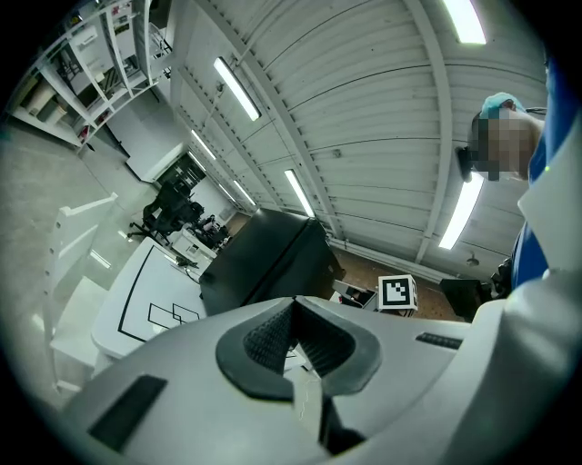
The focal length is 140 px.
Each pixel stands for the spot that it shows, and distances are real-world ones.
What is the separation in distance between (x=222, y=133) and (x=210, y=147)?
153.9cm

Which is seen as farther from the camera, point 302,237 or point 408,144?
point 408,144

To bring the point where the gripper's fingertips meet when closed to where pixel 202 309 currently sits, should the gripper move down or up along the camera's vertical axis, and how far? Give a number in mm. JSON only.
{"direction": "down", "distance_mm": 234}

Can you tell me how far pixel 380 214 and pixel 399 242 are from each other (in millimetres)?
814

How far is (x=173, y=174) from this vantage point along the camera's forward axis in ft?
14.32

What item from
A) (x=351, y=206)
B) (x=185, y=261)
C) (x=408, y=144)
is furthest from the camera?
(x=351, y=206)

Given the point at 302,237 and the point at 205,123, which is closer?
the point at 302,237

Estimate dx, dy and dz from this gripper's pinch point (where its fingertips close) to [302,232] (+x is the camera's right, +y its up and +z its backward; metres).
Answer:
(0.023, 0.047, -0.318)

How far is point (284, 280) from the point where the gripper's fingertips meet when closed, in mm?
304

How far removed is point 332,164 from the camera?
2137mm

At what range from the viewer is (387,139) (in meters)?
1.27

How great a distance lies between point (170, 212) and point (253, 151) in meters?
2.44

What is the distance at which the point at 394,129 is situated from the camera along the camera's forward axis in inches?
44.57

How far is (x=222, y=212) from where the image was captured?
17.419 feet

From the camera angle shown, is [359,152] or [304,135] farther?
[304,135]

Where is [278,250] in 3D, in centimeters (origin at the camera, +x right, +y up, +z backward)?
(-4.2, -5.9, -41.6)

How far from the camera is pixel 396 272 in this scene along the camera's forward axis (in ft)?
8.23

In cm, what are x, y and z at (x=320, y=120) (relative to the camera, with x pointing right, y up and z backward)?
(39.4, 155.2, -160.5)

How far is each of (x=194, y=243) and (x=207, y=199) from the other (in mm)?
3018

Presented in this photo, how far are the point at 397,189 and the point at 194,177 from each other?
265.78 inches

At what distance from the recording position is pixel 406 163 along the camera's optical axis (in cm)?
133.2

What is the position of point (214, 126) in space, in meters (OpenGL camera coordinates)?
(-2.143, 2.866, -2.942)

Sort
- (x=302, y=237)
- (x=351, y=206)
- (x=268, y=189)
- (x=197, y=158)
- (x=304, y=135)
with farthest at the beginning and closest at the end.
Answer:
(x=197, y=158) → (x=268, y=189) → (x=351, y=206) → (x=304, y=135) → (x=302, y=237)

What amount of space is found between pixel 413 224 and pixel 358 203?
105.5 centimetres

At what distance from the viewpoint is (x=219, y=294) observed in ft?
1.35

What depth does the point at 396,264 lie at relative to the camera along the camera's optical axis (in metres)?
2.43

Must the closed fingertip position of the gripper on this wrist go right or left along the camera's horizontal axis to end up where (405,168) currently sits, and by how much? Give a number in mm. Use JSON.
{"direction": "right", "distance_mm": 1443}
